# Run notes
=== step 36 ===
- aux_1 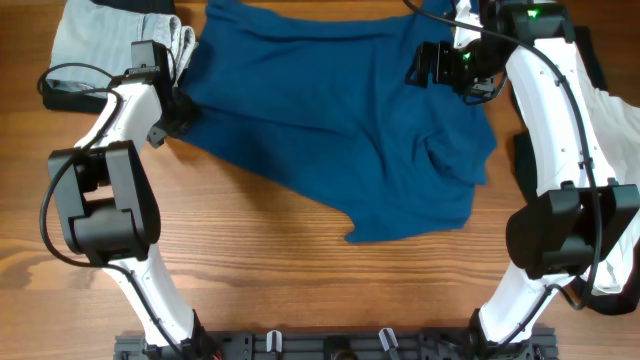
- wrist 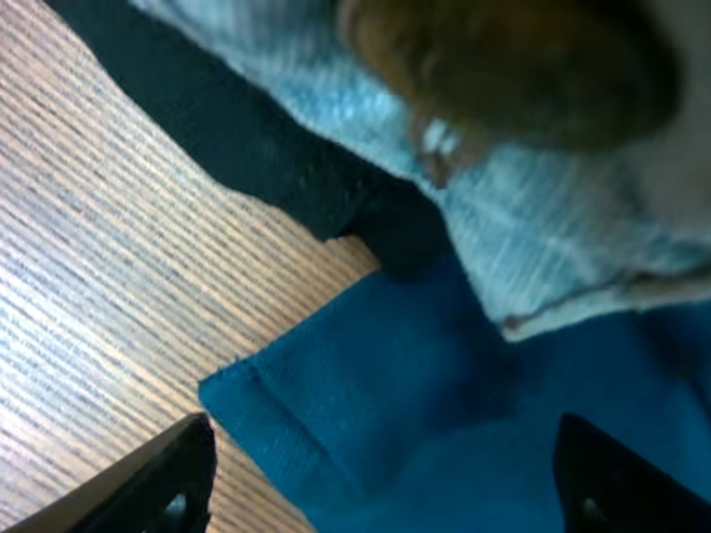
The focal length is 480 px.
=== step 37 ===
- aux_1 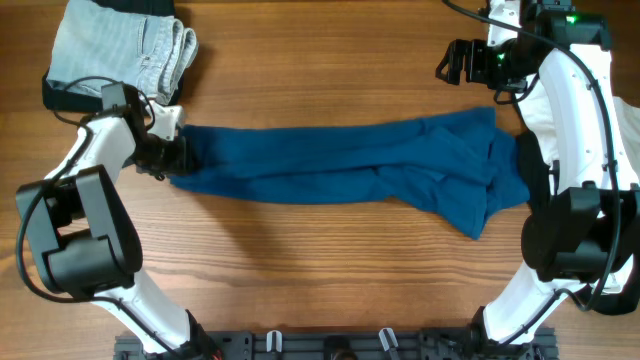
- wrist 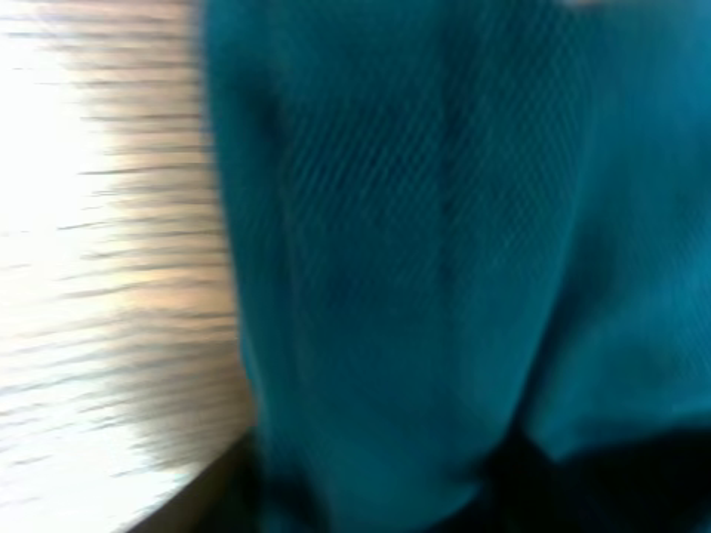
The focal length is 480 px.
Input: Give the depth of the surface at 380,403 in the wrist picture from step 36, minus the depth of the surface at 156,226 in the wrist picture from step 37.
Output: 2.6 cm
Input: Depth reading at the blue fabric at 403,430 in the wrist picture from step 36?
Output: 11.2 cm
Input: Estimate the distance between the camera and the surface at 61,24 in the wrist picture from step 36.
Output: 9.9 cm
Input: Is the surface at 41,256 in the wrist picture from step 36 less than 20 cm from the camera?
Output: yep
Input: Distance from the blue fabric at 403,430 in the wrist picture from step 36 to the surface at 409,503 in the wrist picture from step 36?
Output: 2.0 cm
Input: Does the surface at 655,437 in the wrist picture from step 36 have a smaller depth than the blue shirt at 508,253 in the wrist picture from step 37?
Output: nope
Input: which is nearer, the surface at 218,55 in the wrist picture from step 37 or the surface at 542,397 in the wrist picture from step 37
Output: the surface at 218,55 in the wrist picture from step 37
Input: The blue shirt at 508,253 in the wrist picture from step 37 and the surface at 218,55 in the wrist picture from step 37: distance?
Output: 5.6 cm
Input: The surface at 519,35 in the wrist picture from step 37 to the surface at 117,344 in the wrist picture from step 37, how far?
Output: 8.4 cm
